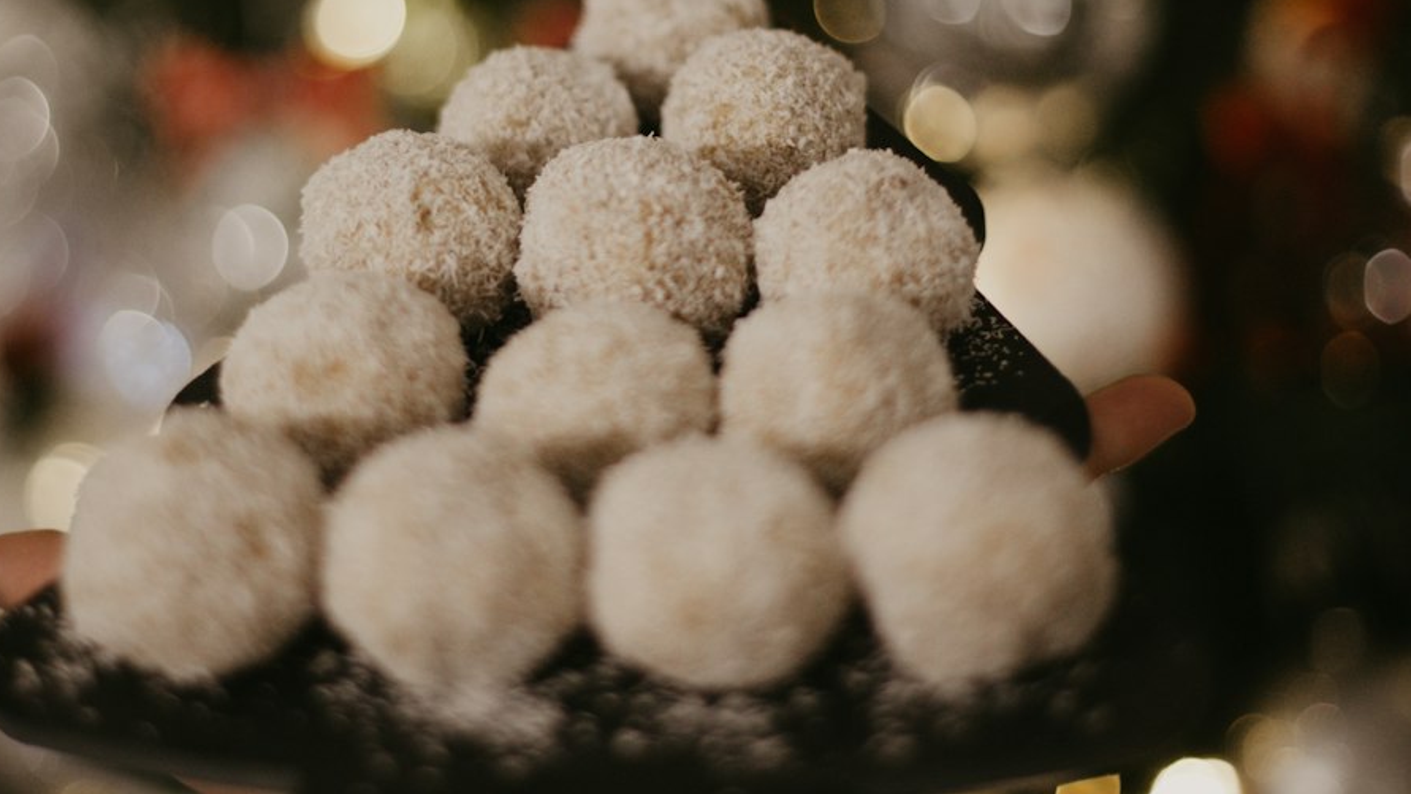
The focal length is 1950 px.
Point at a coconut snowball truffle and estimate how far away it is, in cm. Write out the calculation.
Location: (977, 547)
Opposite edges: (873, 457), (1083, 641)
Size in pixels = √((1083 − 873)² + (641 − 457)²) = 279 px
Physical size ≈ 3.6 cm
Depth = focal length × physical size / size in pixels = 1950 × 3.6 / 279 = 25.2 cm
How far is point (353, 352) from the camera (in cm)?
28.3
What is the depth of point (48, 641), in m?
0.272
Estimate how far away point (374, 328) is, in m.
0.285
